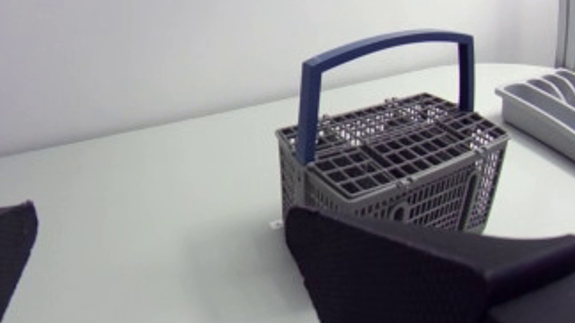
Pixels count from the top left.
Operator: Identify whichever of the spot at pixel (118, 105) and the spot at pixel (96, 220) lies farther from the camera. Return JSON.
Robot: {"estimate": "spot at pixel (118, 105)"}
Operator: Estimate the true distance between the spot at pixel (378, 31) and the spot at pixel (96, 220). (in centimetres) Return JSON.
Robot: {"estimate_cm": 72.5}
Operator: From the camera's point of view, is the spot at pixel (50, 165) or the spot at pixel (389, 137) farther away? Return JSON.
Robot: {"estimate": "spot at pixel (50, 165)"}
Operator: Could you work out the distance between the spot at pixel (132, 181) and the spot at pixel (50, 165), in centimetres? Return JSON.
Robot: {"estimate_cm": 18.3}
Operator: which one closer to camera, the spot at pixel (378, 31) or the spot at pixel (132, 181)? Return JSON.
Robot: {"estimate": "spot at pixel (132, 181)"}
